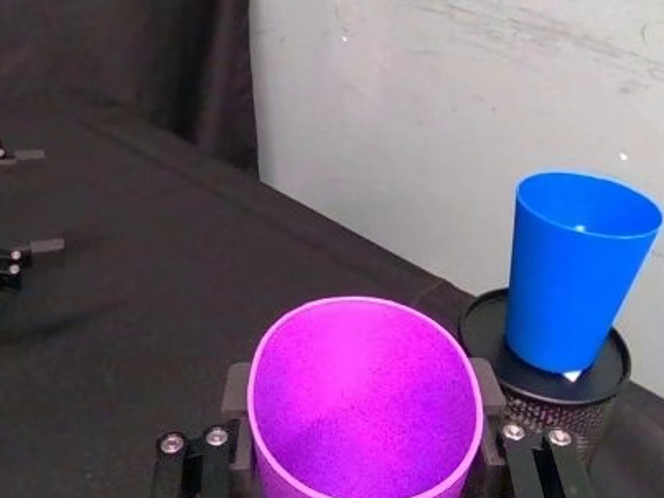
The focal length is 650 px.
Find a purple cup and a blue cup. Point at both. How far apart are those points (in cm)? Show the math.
Purple cup: at (363, 388), depth ≈ 16.9 cm
Blue cup: at (567, 238), depth ≈ 26.9 cm
Offset across the image ≈ 9.7 cm
Depth offset = 26.9 - 16.9 = 10.0 cm
Total distance = sqrt(offset across the image^2 + depth offset^2) = sqrt(9.7^2 + 10.0^2) = 13.9 cm
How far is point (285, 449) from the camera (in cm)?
16.8
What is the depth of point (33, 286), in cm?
49.7
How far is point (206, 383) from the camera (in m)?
0.418
